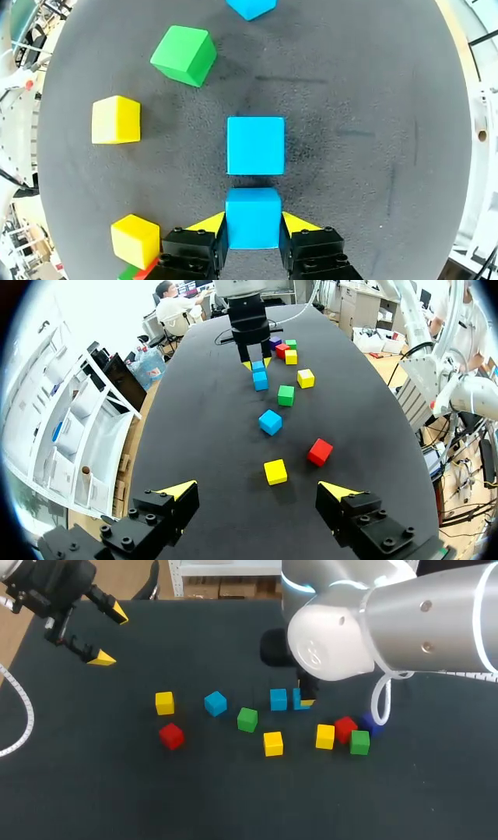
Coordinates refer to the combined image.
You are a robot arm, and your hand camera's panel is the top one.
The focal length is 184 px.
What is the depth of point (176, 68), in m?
0.091
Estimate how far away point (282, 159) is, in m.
0.093
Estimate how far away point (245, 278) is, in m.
0.124
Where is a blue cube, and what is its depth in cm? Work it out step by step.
Pixel: (253, 217)
Edges: (226, 218), (281, 218)
Size in the image = 281 - 226 = 55 px
Physical size ~ 2.9 cm
Depth = focal length * physical size / size in the image = 184 * 2.9 / 55 = 9.7 cm
